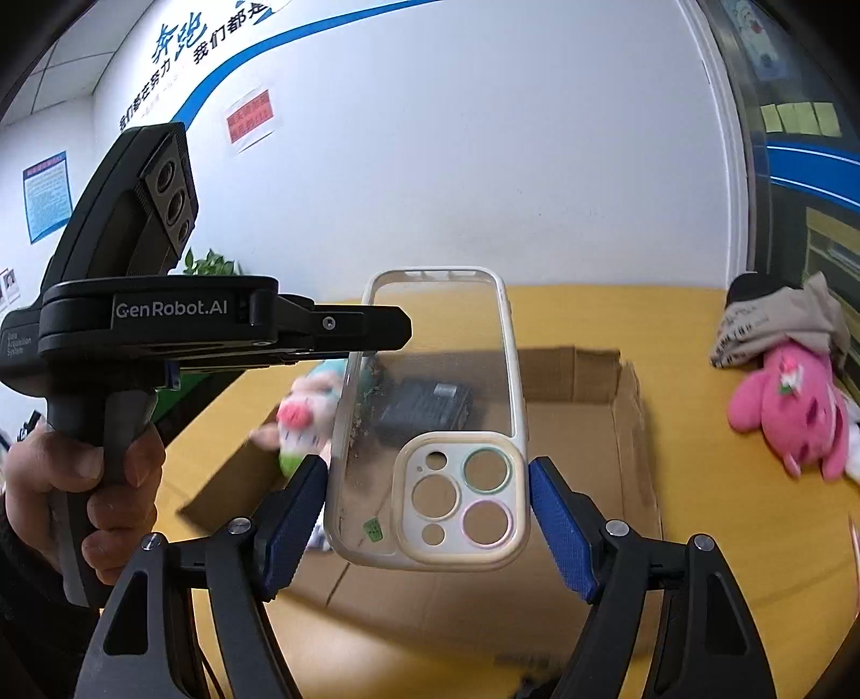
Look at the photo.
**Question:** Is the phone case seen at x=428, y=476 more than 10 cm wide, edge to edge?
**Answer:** No.

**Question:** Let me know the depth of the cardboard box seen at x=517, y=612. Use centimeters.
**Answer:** 21.4 cm.

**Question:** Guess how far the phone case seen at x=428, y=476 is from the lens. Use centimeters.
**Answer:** 11.1 cm.

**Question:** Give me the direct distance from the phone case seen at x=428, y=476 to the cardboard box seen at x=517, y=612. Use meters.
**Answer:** 0.208 m.

